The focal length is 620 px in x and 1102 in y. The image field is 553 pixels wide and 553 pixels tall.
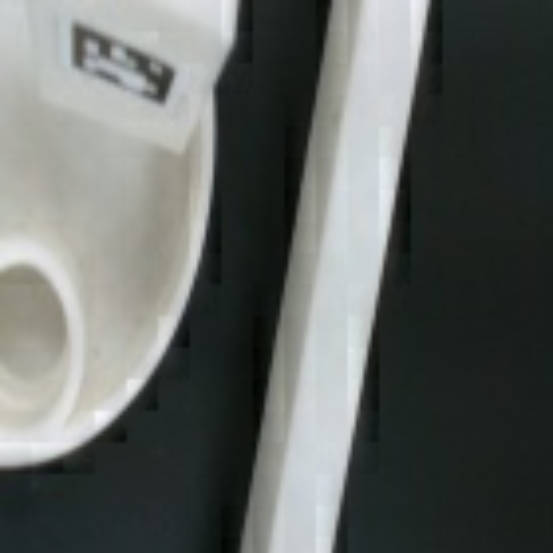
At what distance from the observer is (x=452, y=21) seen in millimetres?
217

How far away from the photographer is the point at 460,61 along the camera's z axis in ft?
0.720

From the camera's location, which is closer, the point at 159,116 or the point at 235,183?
the point at 159,116

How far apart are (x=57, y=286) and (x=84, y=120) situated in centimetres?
3.3

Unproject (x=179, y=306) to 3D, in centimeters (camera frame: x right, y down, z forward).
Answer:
(-2.7, 0.5, 17.4)

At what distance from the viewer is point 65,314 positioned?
17.5 centimetres

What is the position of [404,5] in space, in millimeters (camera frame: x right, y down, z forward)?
(38, -45, 182)

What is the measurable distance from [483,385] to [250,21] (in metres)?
0.117

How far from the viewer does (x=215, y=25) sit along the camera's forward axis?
0.113 metres

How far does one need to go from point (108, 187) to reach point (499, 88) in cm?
13.8

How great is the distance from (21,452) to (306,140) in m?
0.101

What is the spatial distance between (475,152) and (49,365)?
0.150 meters

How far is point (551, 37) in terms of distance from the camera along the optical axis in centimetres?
22.7

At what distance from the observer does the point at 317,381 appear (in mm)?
188

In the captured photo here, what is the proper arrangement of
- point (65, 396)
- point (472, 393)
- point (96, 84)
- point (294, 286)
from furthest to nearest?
point (472, 393) → point (294, 286) → point (65, 396) → point (96, 84)

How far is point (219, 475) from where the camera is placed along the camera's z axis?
0.217m

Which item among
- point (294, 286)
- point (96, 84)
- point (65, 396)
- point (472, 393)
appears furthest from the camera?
point (472, 393)

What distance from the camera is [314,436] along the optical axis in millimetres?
190

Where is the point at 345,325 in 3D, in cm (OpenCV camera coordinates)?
(2.1, 0.8, 18.8)

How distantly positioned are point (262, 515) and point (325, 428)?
0.029 m

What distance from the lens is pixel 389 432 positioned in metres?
0.229

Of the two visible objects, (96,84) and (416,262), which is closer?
(96,84)
